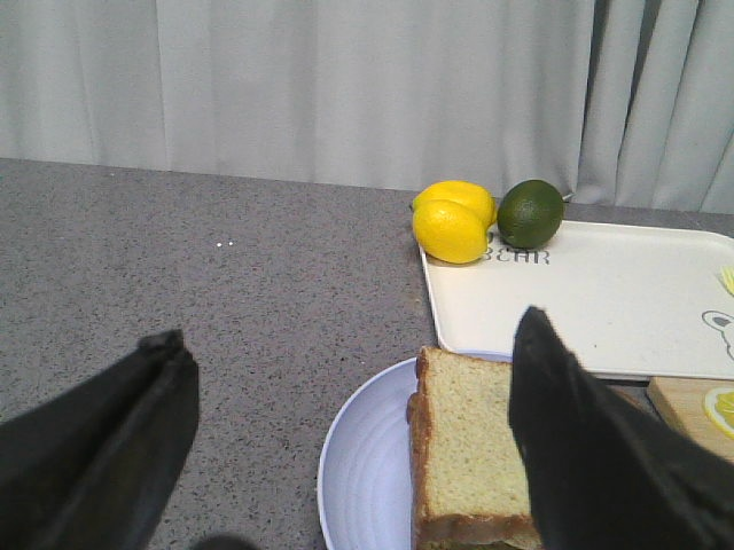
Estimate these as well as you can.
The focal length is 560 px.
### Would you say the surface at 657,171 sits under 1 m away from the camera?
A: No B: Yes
B

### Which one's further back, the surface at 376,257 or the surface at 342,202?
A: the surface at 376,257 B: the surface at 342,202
B

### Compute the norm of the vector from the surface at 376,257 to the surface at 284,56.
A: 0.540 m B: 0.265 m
B

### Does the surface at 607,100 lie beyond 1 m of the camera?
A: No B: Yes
A

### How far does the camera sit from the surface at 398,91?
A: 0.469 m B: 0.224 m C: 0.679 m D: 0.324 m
C

